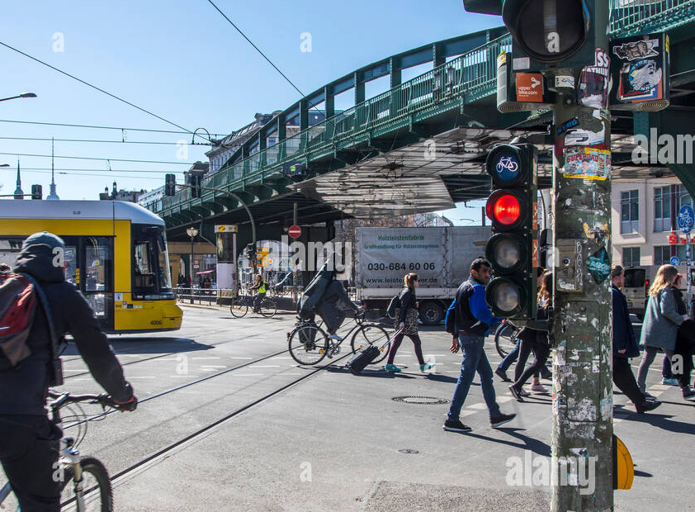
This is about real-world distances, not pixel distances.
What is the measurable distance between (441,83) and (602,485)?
747 inches

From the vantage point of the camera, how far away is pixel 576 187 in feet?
10.7

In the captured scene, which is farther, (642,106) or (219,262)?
(219,262)

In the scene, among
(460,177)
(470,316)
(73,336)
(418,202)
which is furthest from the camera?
(418,202)

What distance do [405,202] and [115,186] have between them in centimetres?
1674

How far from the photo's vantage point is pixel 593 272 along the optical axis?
10.4ft

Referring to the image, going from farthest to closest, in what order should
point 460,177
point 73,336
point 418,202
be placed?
point 418,202
point 460,177
point 73,336

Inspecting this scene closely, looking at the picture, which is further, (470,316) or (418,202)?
(418,202)

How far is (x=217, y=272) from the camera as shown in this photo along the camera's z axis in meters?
40.3

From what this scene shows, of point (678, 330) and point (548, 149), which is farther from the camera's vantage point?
point (548, 149)

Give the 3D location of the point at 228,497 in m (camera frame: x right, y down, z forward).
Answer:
(-0.89, 1.80, 5.40)

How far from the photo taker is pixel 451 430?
8.00 metres

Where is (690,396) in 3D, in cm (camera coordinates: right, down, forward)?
(461, 191, 1020)

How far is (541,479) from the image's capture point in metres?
6.06

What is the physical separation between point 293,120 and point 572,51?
4579 cm

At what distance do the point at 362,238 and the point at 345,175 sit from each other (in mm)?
3700

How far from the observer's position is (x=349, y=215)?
48.1 metres

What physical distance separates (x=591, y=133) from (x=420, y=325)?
22.6m

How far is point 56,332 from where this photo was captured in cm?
306

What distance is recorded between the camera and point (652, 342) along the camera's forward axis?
401 inches

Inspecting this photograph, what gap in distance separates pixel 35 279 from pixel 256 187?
34.6 m

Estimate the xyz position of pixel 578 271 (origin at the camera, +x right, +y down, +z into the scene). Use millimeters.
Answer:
(970, 67, 3196)

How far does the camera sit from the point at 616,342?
29.6 feet
